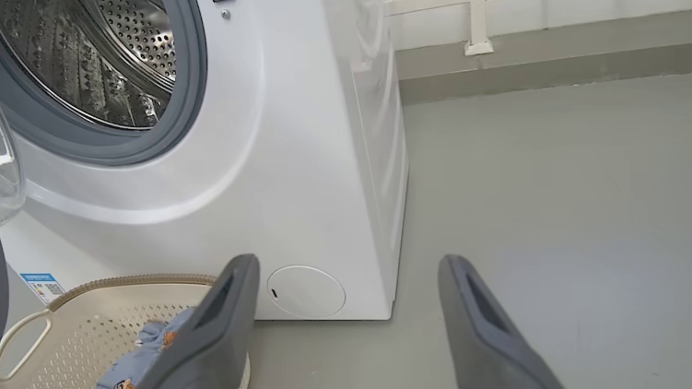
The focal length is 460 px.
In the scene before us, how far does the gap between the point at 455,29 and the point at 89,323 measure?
1.042 m

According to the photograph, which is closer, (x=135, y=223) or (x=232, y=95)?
(x=232, y=95)

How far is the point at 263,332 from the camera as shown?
65.0 cm

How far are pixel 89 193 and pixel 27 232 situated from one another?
0.433 feet

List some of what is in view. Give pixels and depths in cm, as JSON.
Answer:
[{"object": "basket", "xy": [20, 343], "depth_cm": 53.6}]

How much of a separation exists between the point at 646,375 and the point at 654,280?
5.76 inches

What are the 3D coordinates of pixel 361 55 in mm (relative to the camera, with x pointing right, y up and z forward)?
(16, 151, 501)

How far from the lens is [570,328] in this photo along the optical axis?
559 millimetres

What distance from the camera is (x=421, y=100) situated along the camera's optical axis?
116.6 centimetres

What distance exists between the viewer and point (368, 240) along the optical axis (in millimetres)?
522

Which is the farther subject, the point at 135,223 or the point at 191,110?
the point at 135,223

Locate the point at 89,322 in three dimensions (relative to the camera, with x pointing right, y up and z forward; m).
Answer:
(-0.354, -0.177, 0.618)

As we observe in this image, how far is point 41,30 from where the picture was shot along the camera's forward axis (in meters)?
0.574

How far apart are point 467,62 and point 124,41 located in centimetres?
79.3

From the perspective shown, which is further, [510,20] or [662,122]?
[510,20]

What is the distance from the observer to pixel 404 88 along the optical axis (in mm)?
1148

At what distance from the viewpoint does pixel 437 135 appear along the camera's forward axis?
1.017 meters

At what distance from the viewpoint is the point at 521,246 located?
68.9 centimetres
